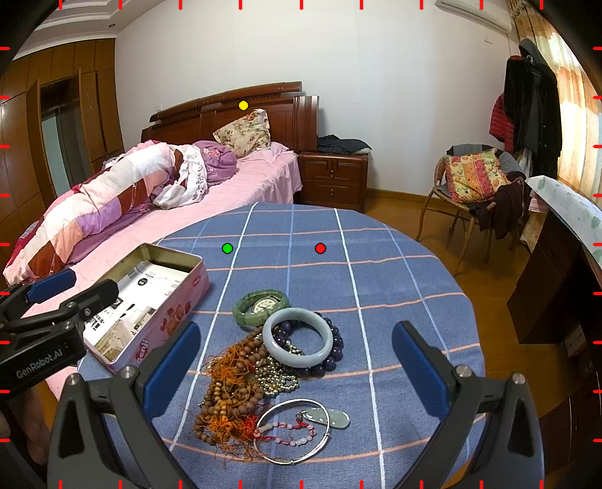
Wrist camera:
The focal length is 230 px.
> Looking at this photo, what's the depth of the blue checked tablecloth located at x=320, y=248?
37.9 cm
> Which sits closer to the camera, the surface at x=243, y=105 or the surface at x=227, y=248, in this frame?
the surface at x=227, y=248
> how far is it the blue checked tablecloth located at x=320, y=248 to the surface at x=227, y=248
16.1 cm
